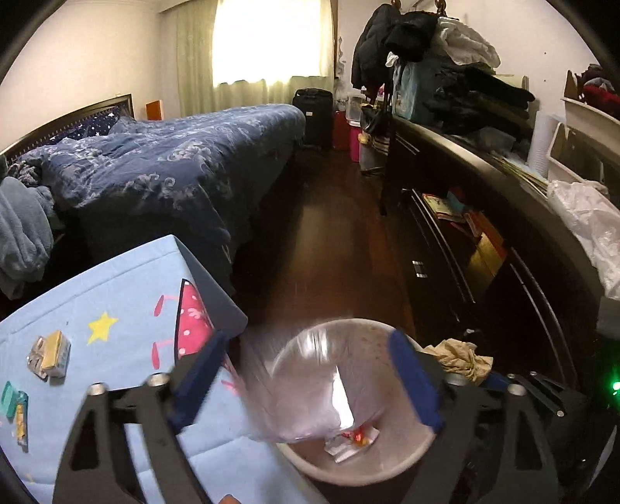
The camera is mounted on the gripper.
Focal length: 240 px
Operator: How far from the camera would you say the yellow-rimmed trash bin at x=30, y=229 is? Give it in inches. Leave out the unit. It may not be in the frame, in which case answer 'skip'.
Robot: skip
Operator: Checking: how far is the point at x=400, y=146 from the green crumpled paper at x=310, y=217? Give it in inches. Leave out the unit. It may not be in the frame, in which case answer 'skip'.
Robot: skip
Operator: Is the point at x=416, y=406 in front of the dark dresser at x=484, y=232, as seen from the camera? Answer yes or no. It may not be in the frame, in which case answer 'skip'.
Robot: yes
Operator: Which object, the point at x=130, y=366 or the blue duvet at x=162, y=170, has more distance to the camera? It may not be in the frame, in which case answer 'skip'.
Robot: blue duvet at x=162, y=170
